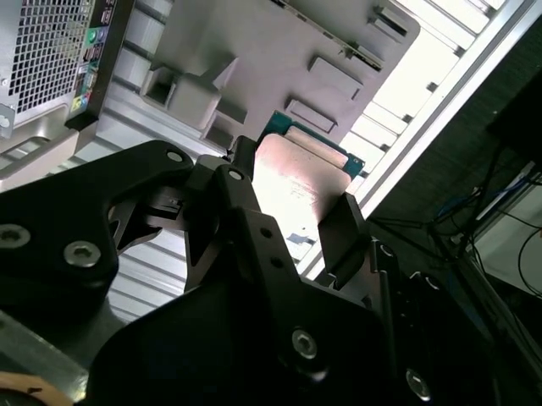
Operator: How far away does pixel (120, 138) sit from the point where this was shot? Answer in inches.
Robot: 15.5
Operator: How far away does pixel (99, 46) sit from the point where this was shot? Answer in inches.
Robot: 12.6
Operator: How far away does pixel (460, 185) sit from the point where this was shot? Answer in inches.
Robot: 52.1
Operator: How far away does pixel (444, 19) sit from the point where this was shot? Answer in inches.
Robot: 12.5
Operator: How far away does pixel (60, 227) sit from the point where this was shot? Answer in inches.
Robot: 2.6
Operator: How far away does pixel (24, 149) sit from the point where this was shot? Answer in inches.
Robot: 11.6
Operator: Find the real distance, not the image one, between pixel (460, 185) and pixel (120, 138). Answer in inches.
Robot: 51.8
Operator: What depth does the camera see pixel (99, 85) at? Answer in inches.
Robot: 13.6
